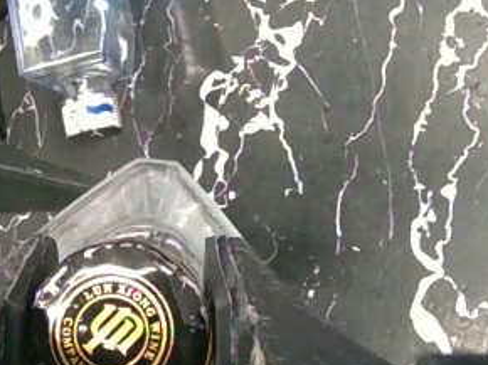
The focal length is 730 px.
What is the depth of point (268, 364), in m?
0.080
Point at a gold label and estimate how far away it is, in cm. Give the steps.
Position in the image: (115, 335)
Edges: (62, 318), (169, 354)
Apparent size = √((169 − 62)² + (354 − 318)²) = 113 px
True size ≈ 1.7 cm
Distance = focal length × true size ÷ apparent size = 730 × 1.7 ÷ 113 = 11.0 cm
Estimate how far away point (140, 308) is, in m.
0.112
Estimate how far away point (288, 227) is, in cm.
41.5
